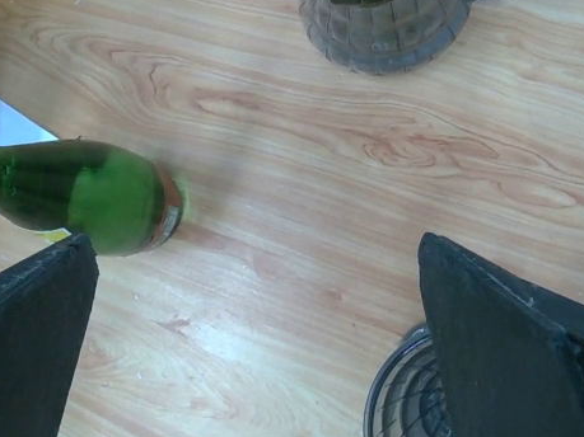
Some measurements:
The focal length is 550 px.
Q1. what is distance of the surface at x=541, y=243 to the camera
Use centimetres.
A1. It's roughly 33.6 centimetres from the lens.

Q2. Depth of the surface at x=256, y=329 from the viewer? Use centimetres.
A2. 36.6 centimetres.

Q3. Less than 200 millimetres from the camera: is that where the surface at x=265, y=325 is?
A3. no

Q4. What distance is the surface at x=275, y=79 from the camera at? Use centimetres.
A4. About 37.8 centimetres from the camera.

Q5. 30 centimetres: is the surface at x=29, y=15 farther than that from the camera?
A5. yes

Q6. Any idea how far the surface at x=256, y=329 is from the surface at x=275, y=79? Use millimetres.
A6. It comes to 172 millimetres.

